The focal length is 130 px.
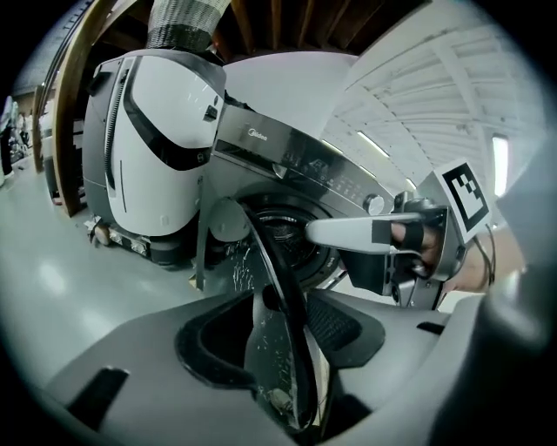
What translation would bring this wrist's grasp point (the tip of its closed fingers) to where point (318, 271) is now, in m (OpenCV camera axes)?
(0.154, 0.135, 0.396)

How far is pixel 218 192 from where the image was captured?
1.159 feet

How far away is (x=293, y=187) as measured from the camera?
13.18 inches

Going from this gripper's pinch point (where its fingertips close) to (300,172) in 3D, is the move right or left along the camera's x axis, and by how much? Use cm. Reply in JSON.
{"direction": "right", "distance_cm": 4.8}

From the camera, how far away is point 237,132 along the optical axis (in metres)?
0.27

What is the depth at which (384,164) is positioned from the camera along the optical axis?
12.062 feet

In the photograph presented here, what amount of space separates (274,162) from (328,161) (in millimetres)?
136

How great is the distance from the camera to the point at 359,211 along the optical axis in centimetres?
37.0

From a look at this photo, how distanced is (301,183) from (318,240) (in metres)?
0.24

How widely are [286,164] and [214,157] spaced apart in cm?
19.1

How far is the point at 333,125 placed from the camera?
3450 mm

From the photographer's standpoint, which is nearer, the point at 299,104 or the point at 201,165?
the point at 201,165

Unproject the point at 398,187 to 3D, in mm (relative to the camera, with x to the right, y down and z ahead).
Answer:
(5081, -1587, 4324)

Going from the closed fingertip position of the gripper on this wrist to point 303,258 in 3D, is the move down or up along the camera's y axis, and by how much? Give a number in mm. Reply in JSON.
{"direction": "down", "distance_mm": 77}

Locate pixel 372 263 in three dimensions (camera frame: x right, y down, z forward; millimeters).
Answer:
(109, 44, 129)

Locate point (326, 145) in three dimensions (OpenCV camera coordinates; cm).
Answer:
(11.9, -19.5, 28.4)

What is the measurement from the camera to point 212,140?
2.190ft

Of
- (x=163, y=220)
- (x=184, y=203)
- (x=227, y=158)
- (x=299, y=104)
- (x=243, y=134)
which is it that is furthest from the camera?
(x=299, y=104)

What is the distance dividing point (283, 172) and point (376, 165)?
5.98m

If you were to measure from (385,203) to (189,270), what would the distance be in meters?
1.04

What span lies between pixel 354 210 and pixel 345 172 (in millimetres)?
122

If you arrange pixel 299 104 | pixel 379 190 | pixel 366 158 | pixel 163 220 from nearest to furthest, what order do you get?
pixel 379 190 < pixel 163 220 < pixel 299 104 < pixel 366 158

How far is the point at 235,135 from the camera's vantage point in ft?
0.90

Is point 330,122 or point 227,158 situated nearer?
point 227,158

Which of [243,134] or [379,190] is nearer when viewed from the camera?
[243,134]

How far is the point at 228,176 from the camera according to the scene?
329 millimetres

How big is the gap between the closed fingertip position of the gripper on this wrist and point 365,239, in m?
0.08
